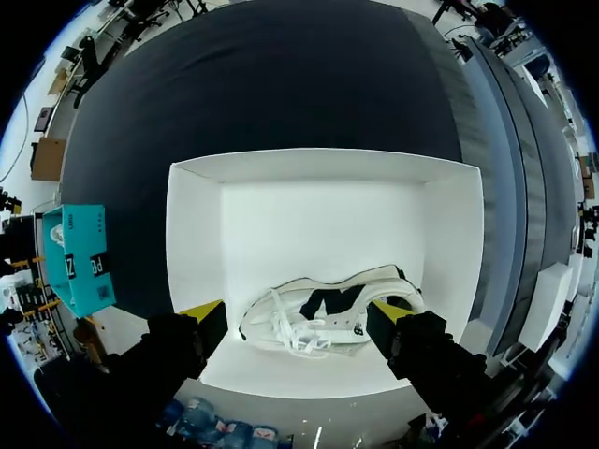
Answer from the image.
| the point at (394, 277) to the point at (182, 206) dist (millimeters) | 331 |
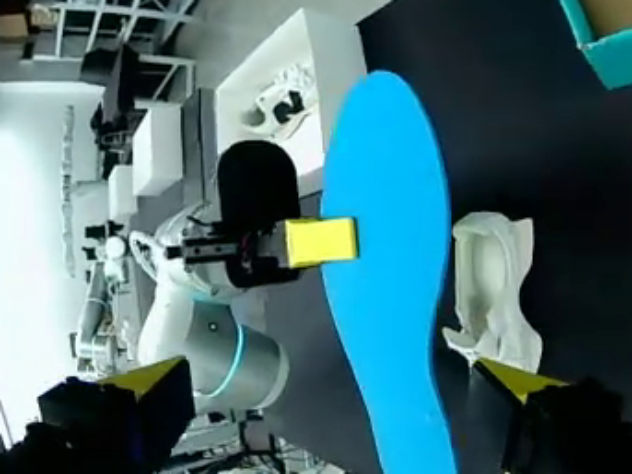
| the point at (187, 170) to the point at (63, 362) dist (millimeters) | 3701 |
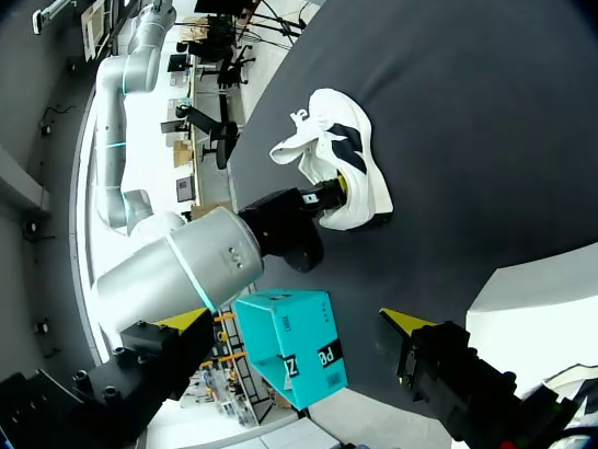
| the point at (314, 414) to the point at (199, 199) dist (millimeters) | 3301 |
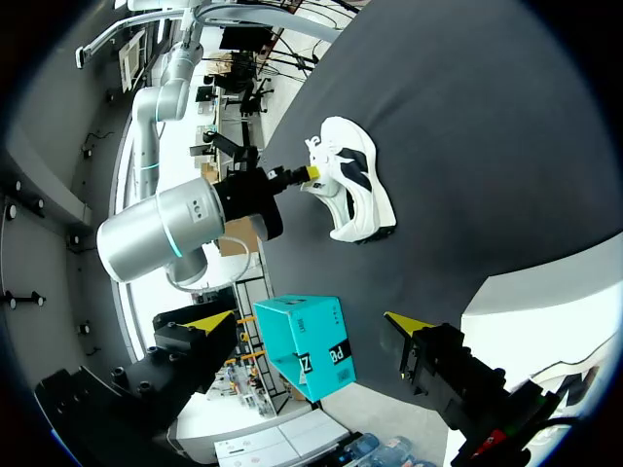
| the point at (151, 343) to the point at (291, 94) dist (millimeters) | 4151 |
